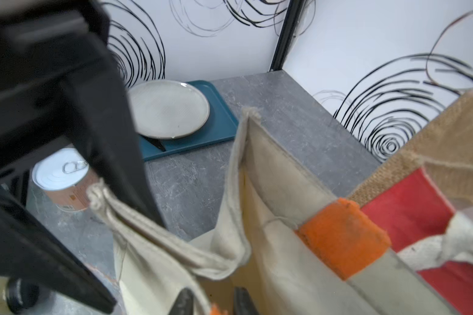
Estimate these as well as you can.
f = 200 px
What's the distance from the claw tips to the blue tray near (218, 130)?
roughly 416 millimetres
